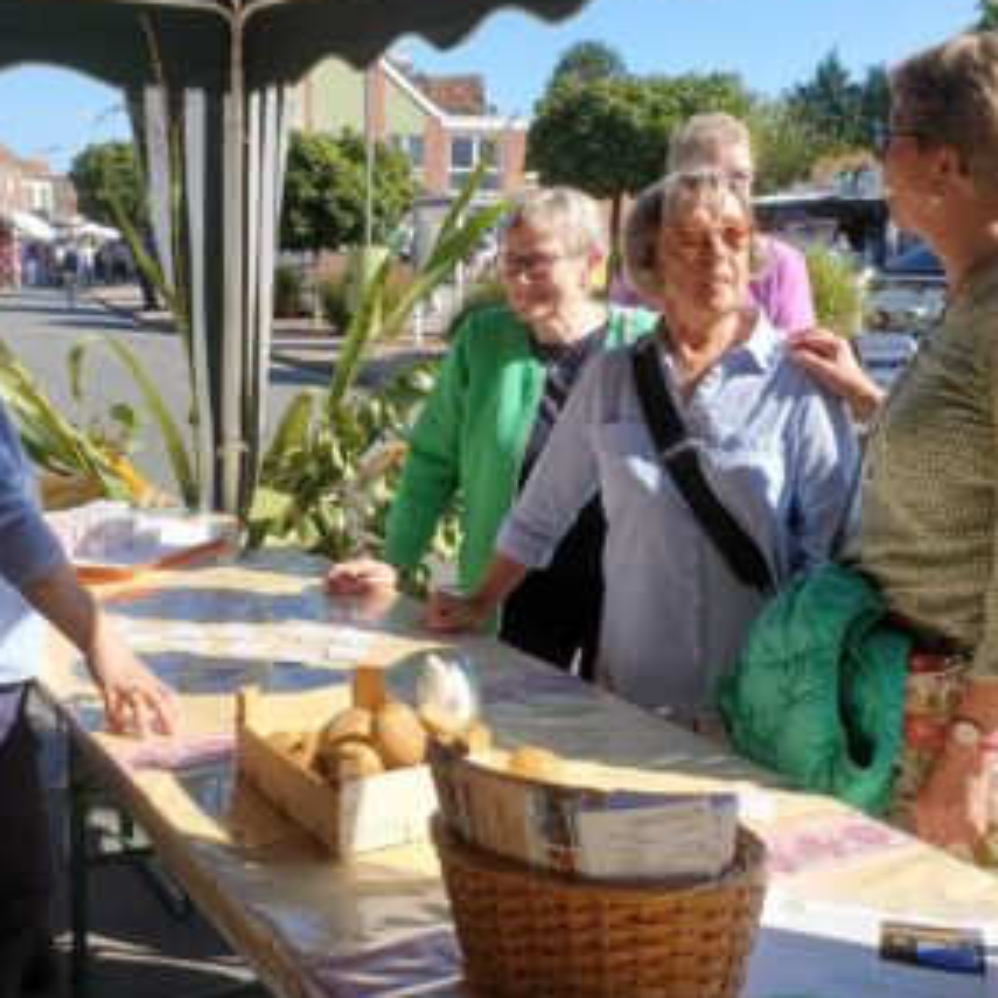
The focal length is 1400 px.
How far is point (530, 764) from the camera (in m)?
1.577
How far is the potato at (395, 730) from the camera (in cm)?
169.1
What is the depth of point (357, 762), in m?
1.621
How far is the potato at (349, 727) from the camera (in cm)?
169.2
